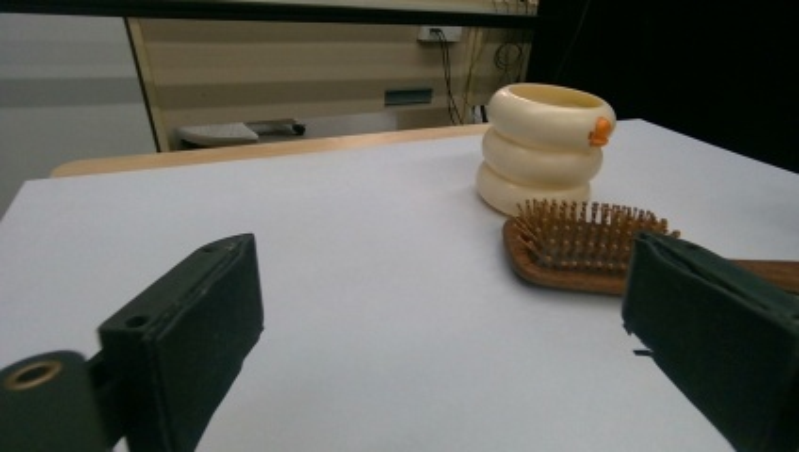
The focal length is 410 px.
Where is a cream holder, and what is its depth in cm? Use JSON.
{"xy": [553, 123], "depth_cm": 30.4}
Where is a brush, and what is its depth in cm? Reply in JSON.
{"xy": [568, 238], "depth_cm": 28.0}
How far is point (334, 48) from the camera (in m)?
1.409
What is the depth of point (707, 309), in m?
0.070
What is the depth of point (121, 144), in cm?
124.8
